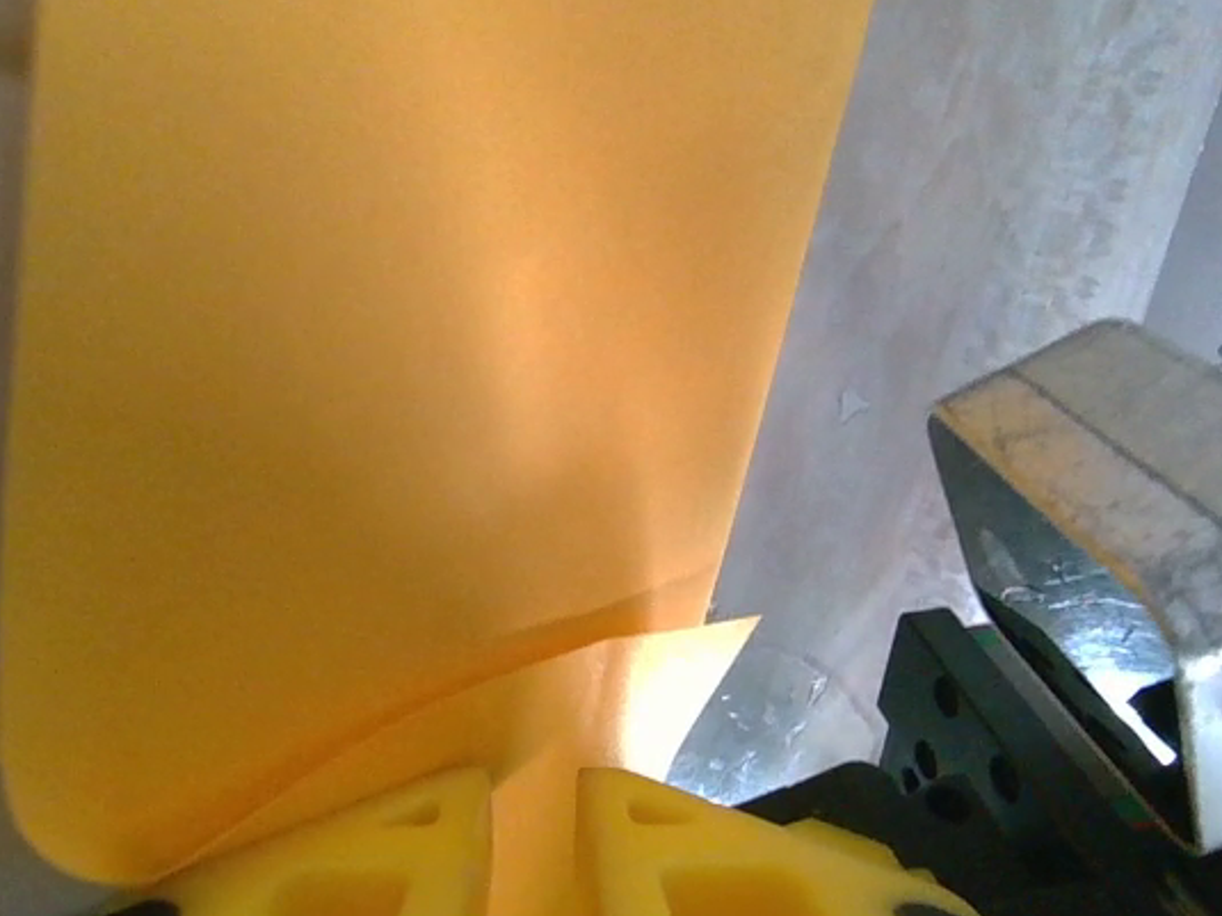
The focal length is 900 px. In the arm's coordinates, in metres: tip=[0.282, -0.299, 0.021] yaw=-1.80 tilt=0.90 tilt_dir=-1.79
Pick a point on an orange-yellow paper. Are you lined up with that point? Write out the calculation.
Orange-yellow paper: pixel (419, 222)
Going straight down, the gripper lands at: (487, 783)
Error right in the image ≈ -0.007 m
Error up in the image ≈ 0.059 m
Image right, in the arm's axes = (cos(yaw), sin(yaw)) = (cos(-1.80), sin(-1.80)) = (-0.227, -0.974)
Image up, in the arm's axes = (-sin(yaw), cos(yaw)) = (0.974, -0.227)
Move = error right * image right + error up * image up = -0.007 * (-0.227, -0.974) + 0.059 * (0.974, -0.227) = (0.059, -0.007) m
Target = tip + move = (0.282, -0.299) + (0.059, -0.007) = (0.341, -0.306) m
Length of the move = sqrt(0.059^2 + (-0.007)^2) = 0.059 m
Lined up (within 0.02 m)? 0.059 >= 0.02, so no
